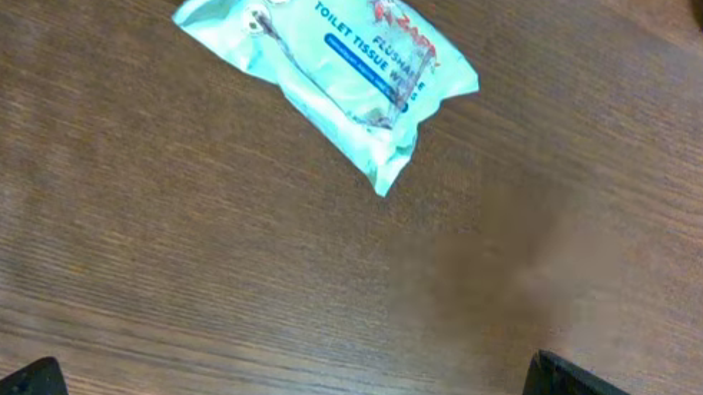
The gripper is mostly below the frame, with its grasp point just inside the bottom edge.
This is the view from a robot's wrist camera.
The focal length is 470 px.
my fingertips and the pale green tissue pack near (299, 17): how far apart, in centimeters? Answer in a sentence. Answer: Measured from the fingertips, the pale green tissue pack near (299, 17) is 15.5 cm away.
